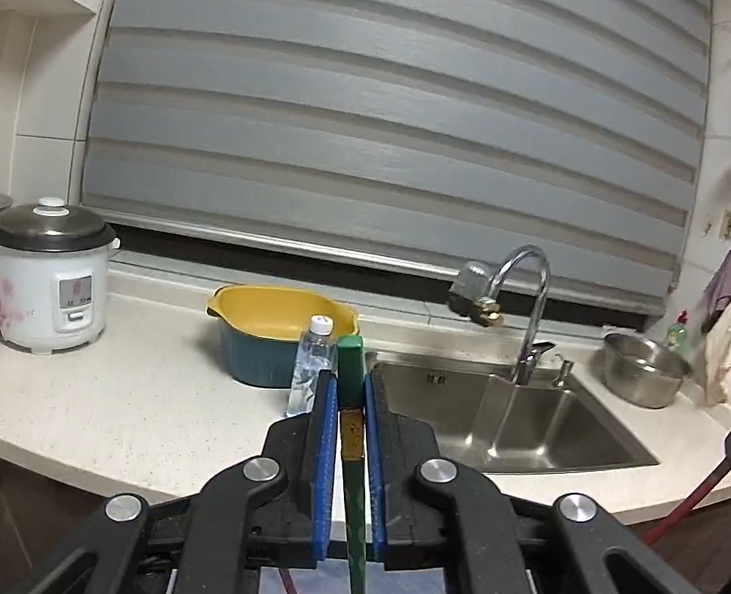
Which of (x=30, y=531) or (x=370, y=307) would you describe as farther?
(x=370, y=307)

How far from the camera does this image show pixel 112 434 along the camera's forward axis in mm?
528

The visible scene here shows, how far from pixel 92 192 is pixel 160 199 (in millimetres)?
187

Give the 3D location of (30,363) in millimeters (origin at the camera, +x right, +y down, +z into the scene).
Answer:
(-562, 124, 602)

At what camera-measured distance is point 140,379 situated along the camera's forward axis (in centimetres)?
67.5

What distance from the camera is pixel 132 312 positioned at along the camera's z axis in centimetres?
89.5

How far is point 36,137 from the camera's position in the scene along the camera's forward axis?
0.822 meters

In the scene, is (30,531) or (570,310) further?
(570,310)

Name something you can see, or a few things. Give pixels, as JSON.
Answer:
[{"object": "green chopstick", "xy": [353, 491]}]

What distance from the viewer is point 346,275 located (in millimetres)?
1096

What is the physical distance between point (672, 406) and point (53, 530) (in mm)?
1366

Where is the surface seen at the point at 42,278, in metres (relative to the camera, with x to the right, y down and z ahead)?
(-0.513, -0.020, 0.583)

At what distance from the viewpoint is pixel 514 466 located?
996 mm

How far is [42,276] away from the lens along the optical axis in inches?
22.96

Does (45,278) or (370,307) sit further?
(370,307)

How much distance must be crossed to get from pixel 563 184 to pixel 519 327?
38.7 cm

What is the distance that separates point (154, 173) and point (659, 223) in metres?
1.361

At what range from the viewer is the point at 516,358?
1092 millimetres
